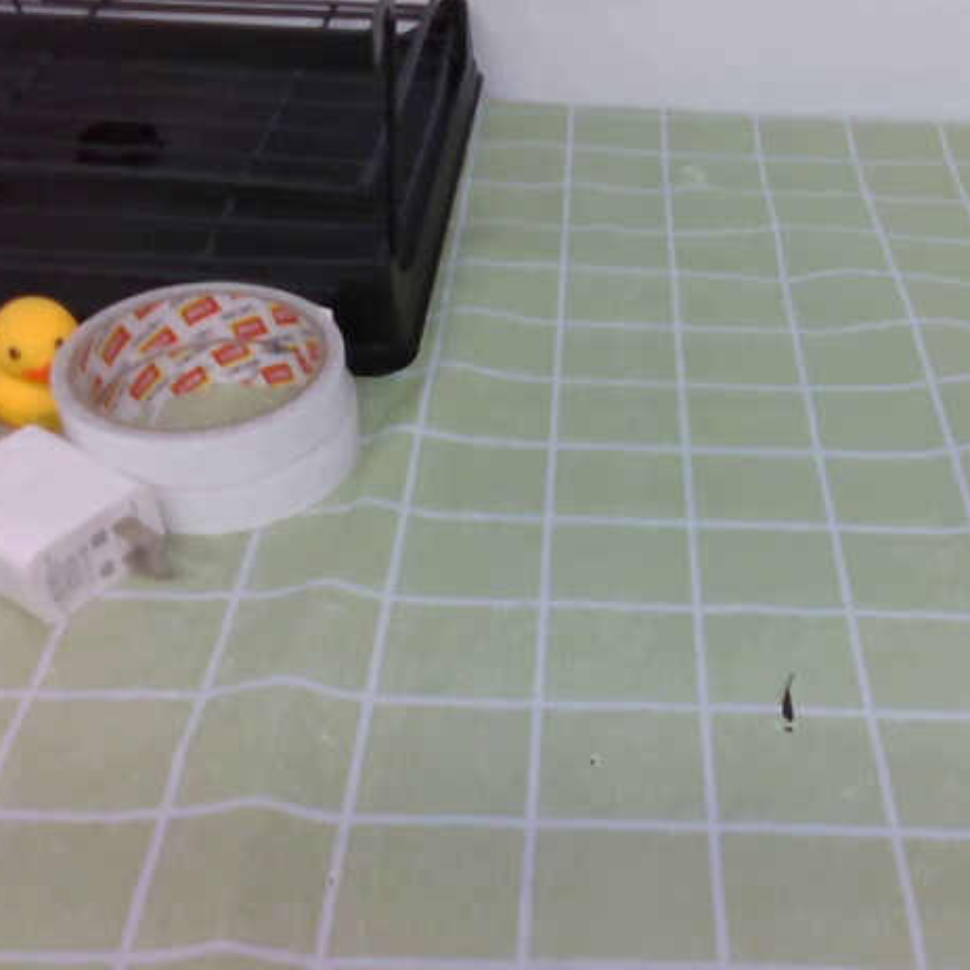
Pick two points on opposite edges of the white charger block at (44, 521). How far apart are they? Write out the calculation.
Real size ≈ 4.6 cm
Edges: (0, 591), (87, 455)
Size in pixels = √((87 - 0)² + (591 - 455)²) = 161 px
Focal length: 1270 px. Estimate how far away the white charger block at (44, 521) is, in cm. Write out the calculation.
Distance from the camera = focal length × real size / size in pixels = 1270 × 4.6 / 161 = 36.3 cm
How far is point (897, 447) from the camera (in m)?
0.453
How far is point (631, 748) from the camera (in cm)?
34.9
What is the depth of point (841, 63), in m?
0.668
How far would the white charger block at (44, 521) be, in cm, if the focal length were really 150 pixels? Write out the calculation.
Distance from the camera = focal length × real size / size in pixels = 150 × 4.6 / 161 = 4.3 cm
